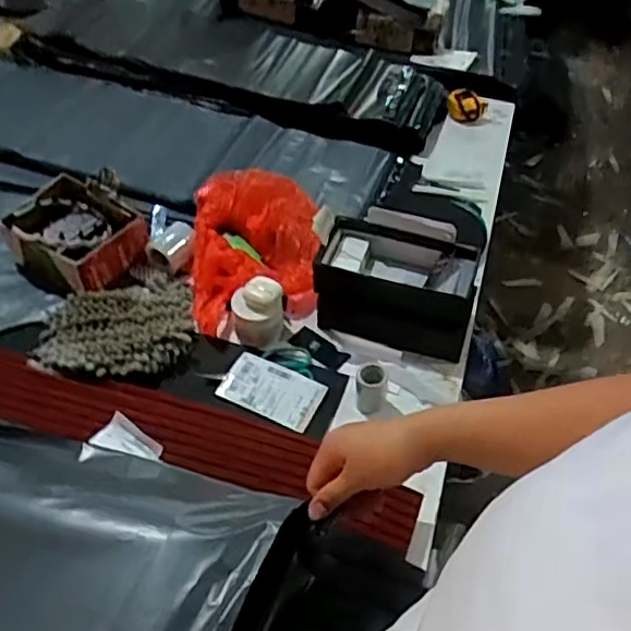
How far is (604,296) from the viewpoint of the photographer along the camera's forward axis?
203.4cm

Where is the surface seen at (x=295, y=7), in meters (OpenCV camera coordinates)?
(-0.034, -0.656, 1.457)

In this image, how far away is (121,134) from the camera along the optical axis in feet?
4.122

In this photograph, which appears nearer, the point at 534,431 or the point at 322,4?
the point at 534,431

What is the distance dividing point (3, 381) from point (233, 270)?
322mm

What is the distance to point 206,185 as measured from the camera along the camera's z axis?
1037mm

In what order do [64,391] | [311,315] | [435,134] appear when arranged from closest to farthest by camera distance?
1. [64,391]
2. [311,315]
3. [435,134]

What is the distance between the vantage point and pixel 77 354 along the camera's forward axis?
867 mm

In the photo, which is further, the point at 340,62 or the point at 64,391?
the point at 340,62

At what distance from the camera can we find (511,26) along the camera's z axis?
1673 millimetres

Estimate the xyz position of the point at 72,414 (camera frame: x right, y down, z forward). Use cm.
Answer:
(-27.8, 11.7, 78.8)

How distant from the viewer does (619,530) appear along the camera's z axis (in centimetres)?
22.3

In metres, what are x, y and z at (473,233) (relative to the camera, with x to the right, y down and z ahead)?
(0.270, -0.137, 1.091)

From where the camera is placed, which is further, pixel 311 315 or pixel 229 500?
pixel 311 315

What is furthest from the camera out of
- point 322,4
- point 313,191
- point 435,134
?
point 322,4

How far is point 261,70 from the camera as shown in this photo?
1.296 meters

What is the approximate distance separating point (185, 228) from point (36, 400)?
1.112 ft

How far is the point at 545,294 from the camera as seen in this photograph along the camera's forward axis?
6.700 feet

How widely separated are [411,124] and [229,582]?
3.065ft

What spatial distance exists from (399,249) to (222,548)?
20.98 inches

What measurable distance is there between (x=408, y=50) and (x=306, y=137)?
1.383ft

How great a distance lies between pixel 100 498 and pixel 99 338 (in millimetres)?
358

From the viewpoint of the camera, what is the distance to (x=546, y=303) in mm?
2014
